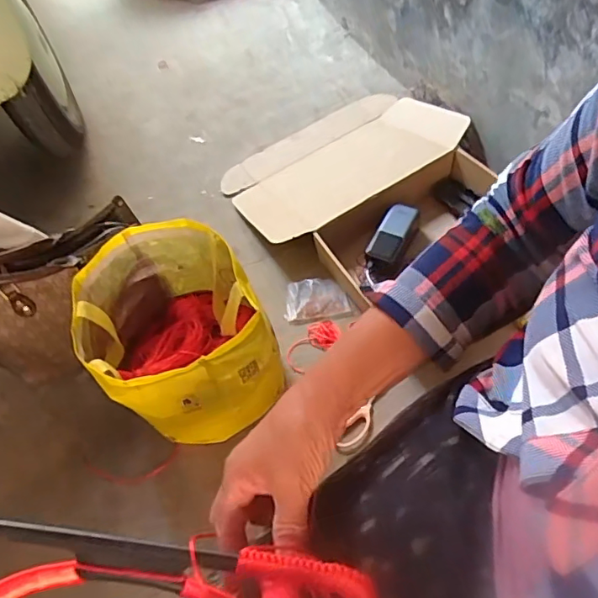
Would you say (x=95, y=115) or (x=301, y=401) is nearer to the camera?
(x=301, y=401)

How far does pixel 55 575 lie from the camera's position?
360 mm

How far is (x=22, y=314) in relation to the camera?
0.75 meters

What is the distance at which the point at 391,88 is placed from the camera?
115.8cm

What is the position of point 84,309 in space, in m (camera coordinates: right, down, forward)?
(-0.272, 0.013, 0.663)

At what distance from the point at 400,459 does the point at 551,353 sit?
0.465 ft

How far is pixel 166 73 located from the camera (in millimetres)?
1354

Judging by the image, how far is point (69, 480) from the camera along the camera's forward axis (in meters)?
0.78

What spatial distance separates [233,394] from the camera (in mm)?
717

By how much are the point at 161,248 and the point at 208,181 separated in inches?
15.95

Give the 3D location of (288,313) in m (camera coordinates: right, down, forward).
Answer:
(-0.017, 0.025, 0.905)

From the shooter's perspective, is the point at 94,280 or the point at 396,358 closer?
the point at 396,358

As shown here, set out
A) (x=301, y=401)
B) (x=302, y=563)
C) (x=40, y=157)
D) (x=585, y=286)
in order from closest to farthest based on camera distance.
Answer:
(x=585, y=286), (x=302, y=563), (x=301, y=401), (x=40, y=157)

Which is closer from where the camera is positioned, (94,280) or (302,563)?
(302,563)

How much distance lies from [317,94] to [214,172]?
30.2 cm

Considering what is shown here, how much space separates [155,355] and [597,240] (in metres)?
0.62

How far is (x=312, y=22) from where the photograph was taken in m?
1.31

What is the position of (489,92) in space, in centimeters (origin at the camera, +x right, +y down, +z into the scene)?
(32.1, -34.6, 86.2)

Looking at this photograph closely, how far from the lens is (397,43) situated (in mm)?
1043

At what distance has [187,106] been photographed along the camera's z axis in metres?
1.30

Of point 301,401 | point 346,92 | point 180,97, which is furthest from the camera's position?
point 180,97

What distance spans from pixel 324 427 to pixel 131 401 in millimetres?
376

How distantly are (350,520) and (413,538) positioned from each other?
0.05 meters
